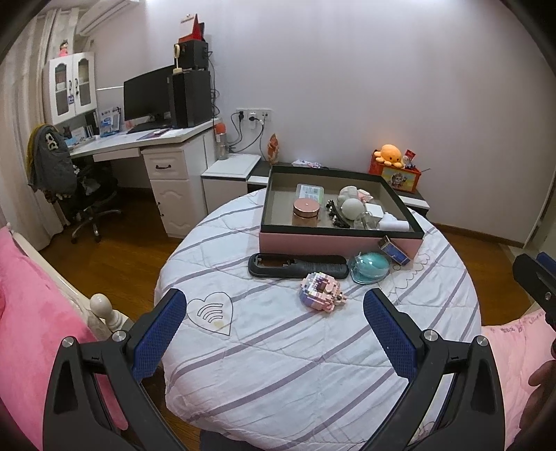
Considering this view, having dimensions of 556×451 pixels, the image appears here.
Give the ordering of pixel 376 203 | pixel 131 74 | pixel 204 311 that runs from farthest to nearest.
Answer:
pixel 131 74 → pixel 376 203 → pixel 204 311

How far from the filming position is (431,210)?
4.909 ft

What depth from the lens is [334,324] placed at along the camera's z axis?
0.24 m

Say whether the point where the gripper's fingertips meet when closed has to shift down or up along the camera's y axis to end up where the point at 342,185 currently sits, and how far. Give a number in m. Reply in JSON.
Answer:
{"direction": "up", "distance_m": 0.143}

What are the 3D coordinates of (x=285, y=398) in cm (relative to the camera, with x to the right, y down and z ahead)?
(1.3, 17.6, 17.0)

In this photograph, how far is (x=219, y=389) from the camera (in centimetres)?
17.5

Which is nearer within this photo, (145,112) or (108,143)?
(108,143)

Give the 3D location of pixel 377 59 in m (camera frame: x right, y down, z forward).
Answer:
(0.683, -1.111, 0.944)

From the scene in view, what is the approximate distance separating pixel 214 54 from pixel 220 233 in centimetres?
145.5

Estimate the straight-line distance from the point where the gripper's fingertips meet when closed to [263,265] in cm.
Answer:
18.3

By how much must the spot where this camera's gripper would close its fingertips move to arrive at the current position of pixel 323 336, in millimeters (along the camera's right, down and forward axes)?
(60, 96, 101)

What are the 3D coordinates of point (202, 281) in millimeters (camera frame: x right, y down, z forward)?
(-102, 77, 291)

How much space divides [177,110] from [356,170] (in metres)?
1.29

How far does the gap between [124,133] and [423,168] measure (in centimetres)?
247.3

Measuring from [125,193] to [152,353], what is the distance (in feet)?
8.32

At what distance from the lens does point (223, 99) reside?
1303 mm

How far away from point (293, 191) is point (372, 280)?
0.29 m

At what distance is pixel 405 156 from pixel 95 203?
2.49 metres

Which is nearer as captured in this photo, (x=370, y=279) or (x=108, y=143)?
(x=370, y=279)

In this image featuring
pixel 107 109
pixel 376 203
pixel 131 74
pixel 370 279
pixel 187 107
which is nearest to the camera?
pixel 370 279

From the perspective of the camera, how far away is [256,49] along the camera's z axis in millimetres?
1051

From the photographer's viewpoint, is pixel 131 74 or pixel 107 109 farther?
pixel 107 109

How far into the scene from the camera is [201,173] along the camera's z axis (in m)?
1.28

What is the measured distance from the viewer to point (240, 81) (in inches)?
47.61

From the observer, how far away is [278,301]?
0.27 m

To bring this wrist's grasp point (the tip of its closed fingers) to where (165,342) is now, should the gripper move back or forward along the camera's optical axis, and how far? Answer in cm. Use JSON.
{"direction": "back", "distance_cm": 5.1}

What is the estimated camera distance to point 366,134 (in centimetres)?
129.2
